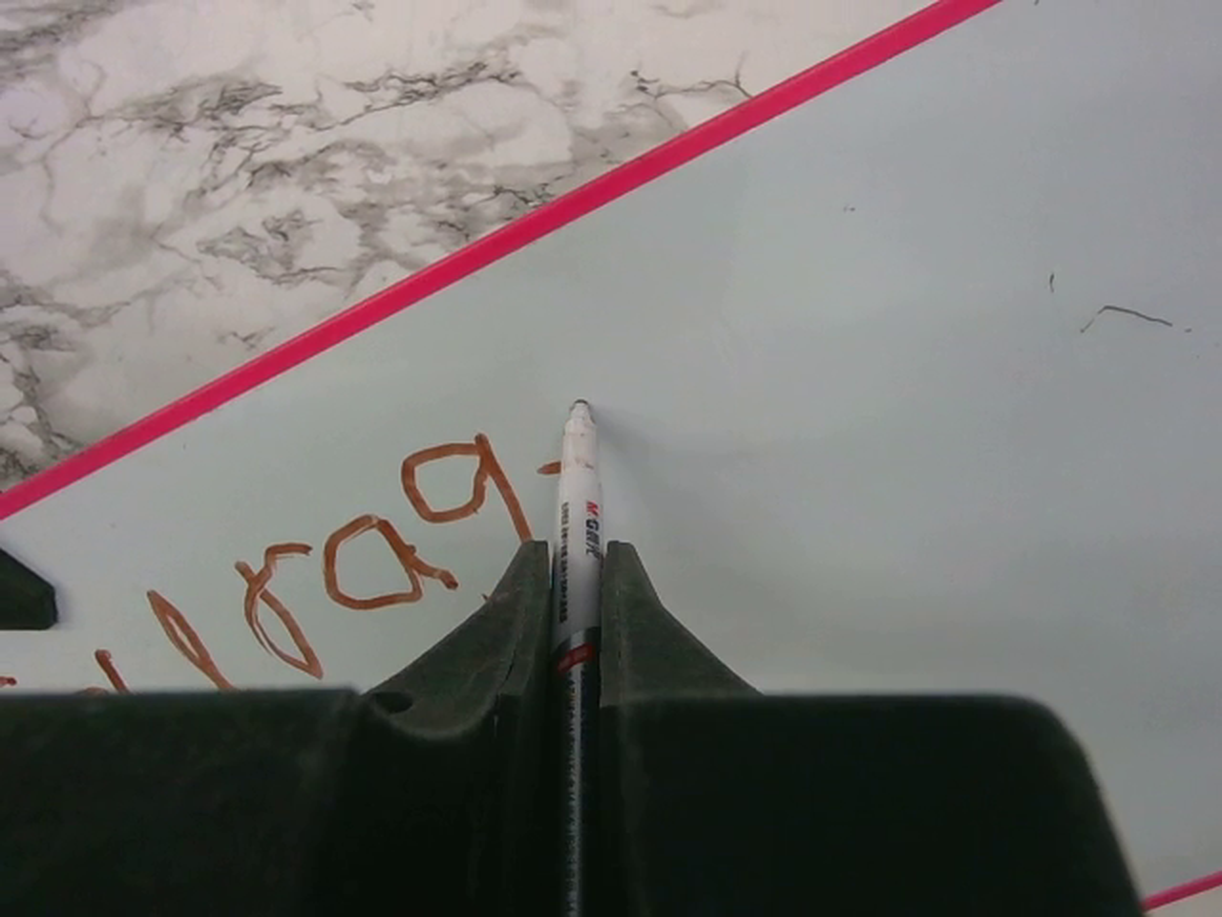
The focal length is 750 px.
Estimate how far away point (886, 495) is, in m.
0.192
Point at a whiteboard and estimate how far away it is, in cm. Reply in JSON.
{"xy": [902, 469], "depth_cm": 18.9}
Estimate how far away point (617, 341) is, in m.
0.177
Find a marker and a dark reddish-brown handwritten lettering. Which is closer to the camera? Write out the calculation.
Marker: at (579, 514), depth ≈ 14.5 cm
Dark reddish-brown handwritten lettering: at (405, 553), depth ≈ 19.7 cm
Depths: 14.5 < 19.7
Answer: marker
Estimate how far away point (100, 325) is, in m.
0.419
